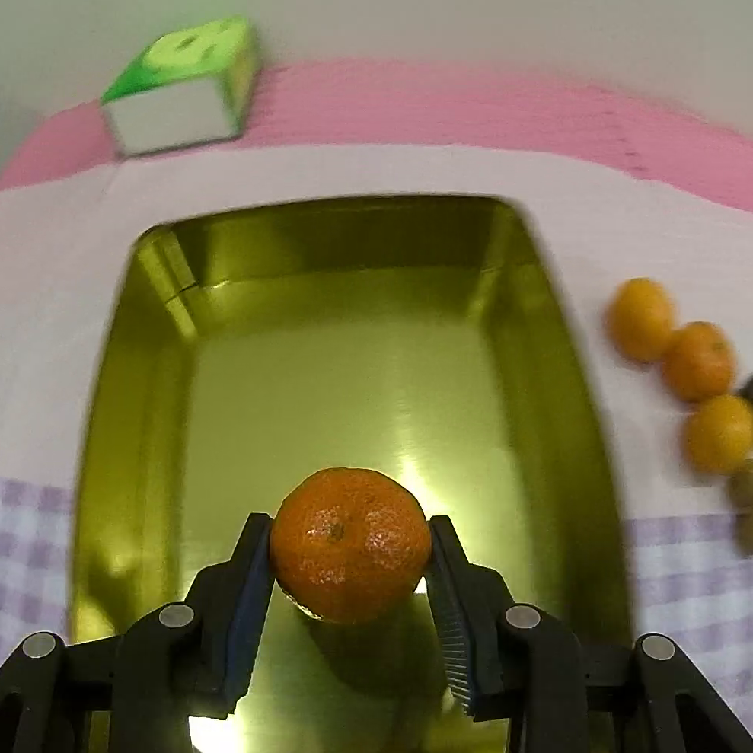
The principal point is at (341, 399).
[request] What are the camera-frame x, y, z coordinates of the mandarin, in m? The axes are x forward, y right, z up.
[reply] (0.097, 0.001, -0.029)
